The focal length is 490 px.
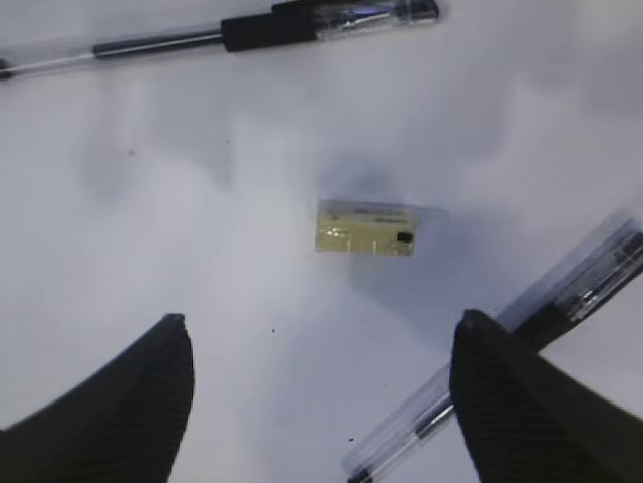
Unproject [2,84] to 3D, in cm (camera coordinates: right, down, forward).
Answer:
(-11.3, -4.9, 17.4)

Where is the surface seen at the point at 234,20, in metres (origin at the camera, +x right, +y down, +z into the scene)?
(-0.028, -0.064, 0.157)

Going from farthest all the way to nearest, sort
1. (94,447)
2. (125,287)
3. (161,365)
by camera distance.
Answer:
(125,287)
(161,365)
(94,447)

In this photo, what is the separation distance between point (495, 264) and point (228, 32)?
123 millimetres

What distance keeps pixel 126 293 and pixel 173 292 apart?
1.9 centimetres

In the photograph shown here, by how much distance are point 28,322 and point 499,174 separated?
0.627 ft

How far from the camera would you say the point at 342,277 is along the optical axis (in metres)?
0.19

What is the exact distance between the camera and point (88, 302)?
196 mm

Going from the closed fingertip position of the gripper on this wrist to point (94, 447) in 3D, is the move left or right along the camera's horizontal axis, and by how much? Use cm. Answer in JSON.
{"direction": "left", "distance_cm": 3.1}

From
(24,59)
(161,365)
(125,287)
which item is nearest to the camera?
(161,365)

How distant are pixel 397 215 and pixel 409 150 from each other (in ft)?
0.08

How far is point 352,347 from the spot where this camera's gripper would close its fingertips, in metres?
0.08

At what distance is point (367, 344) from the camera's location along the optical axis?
19.5 centimetres

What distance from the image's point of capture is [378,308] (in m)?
0.19

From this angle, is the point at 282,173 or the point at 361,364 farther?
the point at 361,364

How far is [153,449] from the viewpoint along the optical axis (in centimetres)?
9.4

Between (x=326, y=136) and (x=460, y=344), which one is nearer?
(x=460, y=344)

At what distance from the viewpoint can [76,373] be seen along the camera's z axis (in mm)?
206

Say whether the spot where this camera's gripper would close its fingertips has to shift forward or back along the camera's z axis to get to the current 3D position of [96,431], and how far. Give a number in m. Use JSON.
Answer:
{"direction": "back", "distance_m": 0.050}

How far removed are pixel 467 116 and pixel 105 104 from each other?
12.6cm

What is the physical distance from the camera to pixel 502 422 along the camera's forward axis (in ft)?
0.29

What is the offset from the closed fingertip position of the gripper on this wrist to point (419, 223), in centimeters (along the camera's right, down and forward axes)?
(3.6, -2.5, 5.9)

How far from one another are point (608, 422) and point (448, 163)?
0.371ft

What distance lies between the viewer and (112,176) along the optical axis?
181mm

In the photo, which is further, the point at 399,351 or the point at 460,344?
the point at 399,351

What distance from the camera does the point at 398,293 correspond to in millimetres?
189

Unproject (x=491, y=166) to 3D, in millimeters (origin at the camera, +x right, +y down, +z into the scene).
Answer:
(59, -20, 174)
